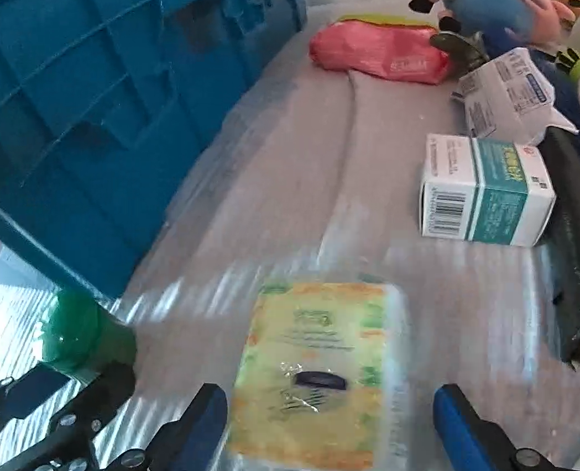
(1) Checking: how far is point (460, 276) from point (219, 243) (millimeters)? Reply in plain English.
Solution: About 125 mm, straight-line.
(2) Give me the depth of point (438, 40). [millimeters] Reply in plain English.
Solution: Approximately 217 mm.
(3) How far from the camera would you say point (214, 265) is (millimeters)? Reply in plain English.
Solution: It's about 177 mm away.
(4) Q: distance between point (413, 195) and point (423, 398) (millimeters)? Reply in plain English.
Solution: About 105 mm apart.
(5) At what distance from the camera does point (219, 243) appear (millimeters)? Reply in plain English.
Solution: The depth is 186 mm.
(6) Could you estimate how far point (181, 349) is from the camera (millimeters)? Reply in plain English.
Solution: It's roughly 150 mm from the lens.
